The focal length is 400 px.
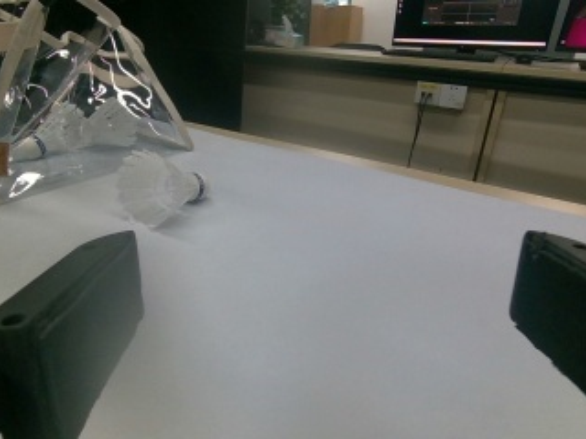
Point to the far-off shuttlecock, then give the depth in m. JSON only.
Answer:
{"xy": [156, 187], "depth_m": 0.313}

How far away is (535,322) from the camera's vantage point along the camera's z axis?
7.8 cm

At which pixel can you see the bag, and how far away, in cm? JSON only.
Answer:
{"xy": [39, 110], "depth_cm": 36.1}

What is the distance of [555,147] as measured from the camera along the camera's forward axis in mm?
945

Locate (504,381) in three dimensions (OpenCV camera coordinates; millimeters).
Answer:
(103, 79, 194)

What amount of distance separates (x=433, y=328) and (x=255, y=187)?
239 mm

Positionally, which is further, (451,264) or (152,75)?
(152,75)

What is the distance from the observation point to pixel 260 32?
141.8cm

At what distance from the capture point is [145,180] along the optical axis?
0.315 m

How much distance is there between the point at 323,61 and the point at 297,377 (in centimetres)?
110.2

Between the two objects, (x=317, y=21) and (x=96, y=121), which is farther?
(x=317, y=21)

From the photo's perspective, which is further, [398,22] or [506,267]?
[398,22]

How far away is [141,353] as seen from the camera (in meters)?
0.199

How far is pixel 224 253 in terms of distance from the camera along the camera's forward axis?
291 mm

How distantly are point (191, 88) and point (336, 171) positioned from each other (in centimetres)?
79.9

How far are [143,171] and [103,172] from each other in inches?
5.60

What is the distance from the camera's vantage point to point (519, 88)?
3.077 ft

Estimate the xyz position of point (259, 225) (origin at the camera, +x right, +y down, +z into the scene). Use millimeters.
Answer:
(-28, 5, 332)

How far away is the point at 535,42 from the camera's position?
3.571ft
